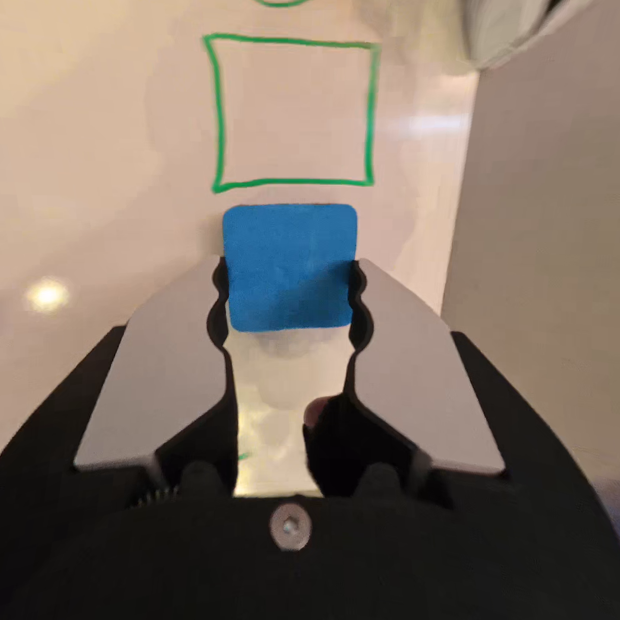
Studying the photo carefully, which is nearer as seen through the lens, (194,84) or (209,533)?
(209,533)

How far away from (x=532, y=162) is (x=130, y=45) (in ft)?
0.563

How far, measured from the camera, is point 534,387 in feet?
0.659

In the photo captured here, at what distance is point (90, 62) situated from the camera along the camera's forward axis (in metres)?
0.115

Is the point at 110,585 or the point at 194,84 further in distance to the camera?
the point at 194,84

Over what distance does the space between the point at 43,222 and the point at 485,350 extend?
21.2 centimetres

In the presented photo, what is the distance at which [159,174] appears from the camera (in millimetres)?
132

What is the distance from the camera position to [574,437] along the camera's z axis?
21.8cm

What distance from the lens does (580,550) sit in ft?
0.186

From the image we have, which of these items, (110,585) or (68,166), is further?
(68,166)

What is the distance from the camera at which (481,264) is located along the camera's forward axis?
16.9 centimetres

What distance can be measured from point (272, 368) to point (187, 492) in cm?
11.3

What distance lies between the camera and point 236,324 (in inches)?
5.37

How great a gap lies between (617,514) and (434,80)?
0.289 m

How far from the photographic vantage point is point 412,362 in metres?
0.086

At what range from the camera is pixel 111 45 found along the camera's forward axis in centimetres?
11.4

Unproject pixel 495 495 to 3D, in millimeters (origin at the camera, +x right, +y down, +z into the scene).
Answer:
(30, 30, 62)

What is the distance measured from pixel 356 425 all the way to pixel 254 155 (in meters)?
0.111

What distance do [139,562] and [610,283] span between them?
0.746 ft

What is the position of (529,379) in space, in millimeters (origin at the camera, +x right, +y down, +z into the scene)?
(117, 36, 198)

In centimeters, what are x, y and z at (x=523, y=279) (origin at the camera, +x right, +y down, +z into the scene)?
(10.4, -1.7, 17.6)
